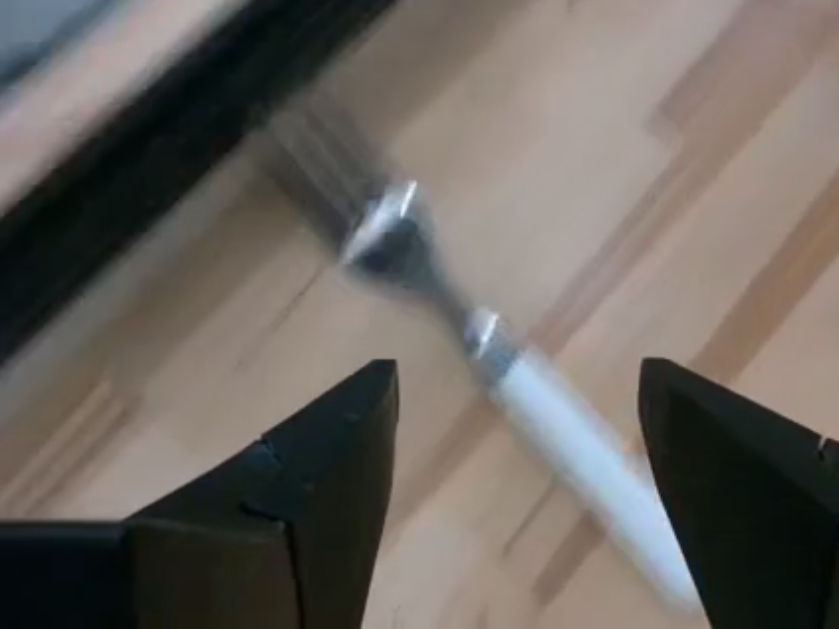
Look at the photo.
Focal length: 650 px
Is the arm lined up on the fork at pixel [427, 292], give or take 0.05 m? Yep
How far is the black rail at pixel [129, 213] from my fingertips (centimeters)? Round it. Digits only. 10
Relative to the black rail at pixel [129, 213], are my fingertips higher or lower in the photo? Lower
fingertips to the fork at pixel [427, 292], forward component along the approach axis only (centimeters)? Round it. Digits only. 5
